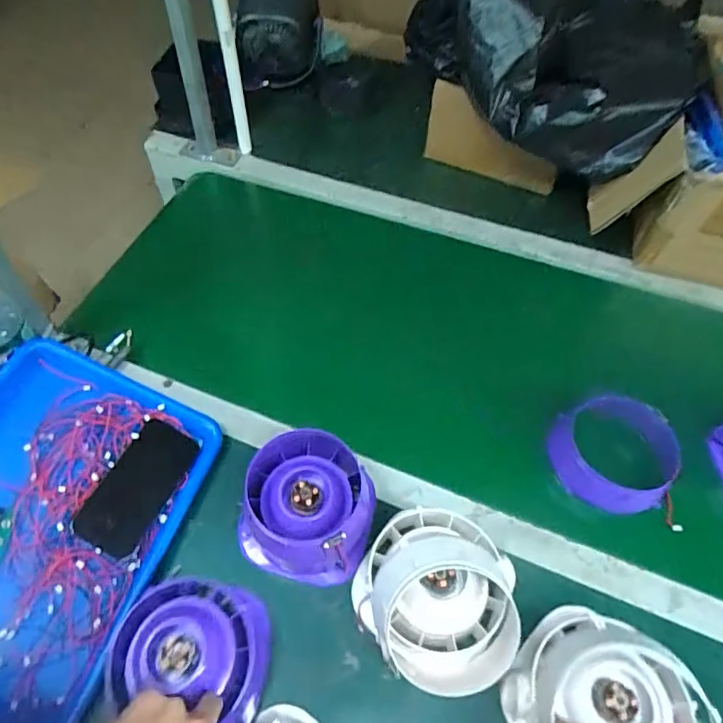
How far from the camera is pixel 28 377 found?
58.3 centimetres

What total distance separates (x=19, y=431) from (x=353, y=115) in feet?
2.499

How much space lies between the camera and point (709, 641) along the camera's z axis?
0.549 metres

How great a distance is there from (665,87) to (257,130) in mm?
630

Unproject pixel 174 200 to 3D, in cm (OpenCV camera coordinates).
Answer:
(-35.5, -30.5, 99.1)

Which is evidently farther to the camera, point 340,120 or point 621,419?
point 340,120

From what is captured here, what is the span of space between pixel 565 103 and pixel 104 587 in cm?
77.0

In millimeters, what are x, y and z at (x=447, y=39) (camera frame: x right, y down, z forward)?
(124, -471, 785)

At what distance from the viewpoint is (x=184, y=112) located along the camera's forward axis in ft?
3.047

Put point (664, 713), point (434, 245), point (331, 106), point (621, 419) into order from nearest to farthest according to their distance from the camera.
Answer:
1. point (664, 713)
2. point (621, 419)
3. point (434, 245)
4. point (331, 106)

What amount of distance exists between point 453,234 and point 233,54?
441 millimetres

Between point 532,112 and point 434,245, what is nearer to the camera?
point 532,112

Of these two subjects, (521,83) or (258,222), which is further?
(258,222)

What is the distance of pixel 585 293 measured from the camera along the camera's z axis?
85.0 cm

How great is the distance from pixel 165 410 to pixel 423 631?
0.360m

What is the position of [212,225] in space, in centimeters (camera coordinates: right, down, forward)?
(-27.0, -24.7, 95.6)

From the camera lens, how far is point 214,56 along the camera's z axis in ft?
2.907

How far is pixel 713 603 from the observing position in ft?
1.856

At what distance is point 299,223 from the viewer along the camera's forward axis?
0.888 metres

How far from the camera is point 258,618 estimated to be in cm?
52.5

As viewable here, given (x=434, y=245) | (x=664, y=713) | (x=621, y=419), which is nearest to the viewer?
(x=664, y=713)

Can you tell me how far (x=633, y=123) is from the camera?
0.709 m

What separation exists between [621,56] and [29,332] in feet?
2.795
